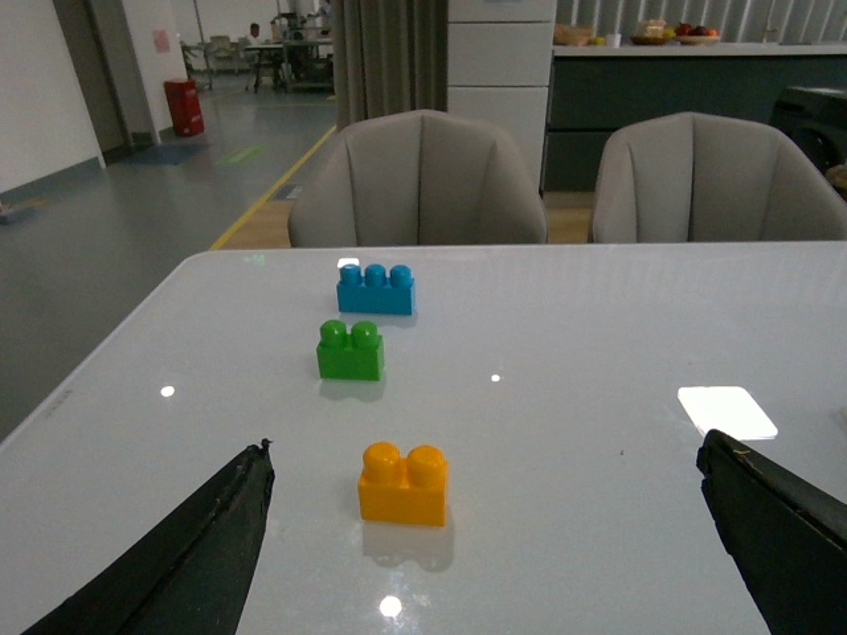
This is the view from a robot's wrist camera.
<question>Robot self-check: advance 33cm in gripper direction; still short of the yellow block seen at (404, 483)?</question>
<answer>Nope</answer>
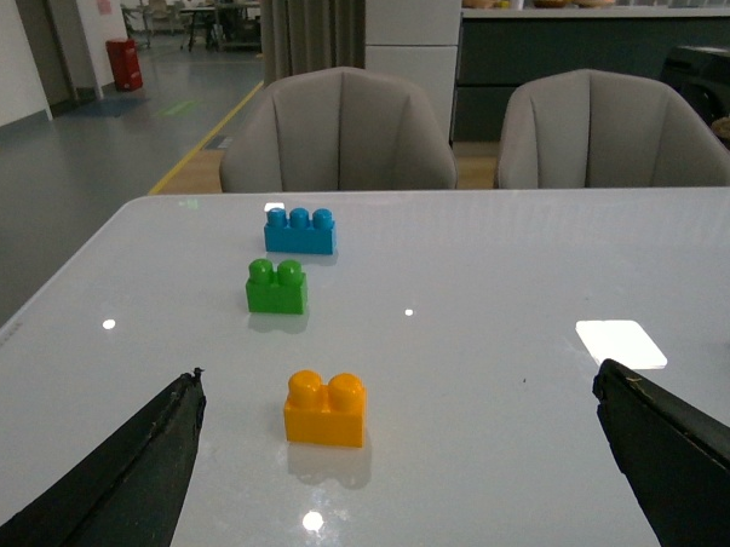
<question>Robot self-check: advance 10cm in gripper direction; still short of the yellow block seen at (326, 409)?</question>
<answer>Yep</answer>
